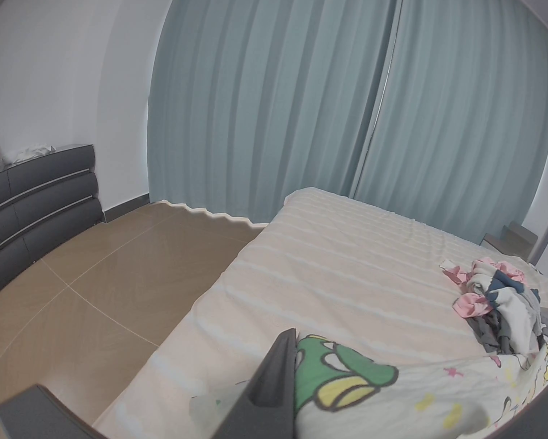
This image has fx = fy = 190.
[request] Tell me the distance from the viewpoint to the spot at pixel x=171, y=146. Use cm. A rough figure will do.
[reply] 136cm
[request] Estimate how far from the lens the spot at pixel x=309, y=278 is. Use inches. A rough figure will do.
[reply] 14in
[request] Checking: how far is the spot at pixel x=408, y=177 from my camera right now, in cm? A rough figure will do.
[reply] 104cm
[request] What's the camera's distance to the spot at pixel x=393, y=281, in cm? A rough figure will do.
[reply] 37cm
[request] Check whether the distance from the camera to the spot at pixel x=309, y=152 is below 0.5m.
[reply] No
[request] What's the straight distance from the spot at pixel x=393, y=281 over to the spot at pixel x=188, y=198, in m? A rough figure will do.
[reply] 1.56m
